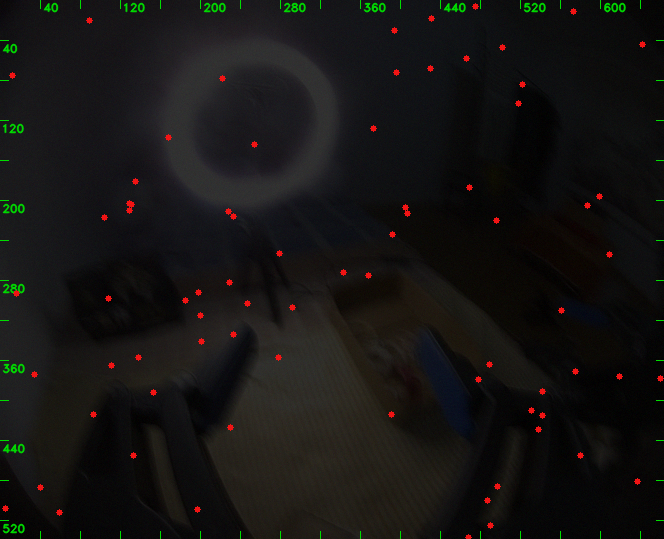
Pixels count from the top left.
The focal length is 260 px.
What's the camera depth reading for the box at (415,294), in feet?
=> 1.6 ft
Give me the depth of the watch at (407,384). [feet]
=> 1.0 ft
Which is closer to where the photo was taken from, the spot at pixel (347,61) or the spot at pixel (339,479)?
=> the spot at pixel (339,479)
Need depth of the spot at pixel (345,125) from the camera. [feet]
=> 5.2 ft
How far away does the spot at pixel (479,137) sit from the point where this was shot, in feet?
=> 5.0 ft
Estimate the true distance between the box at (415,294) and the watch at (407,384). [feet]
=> 0.7 ft
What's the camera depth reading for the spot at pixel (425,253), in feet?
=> 4.7 ft
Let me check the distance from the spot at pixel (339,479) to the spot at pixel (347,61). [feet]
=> 6.4 ft
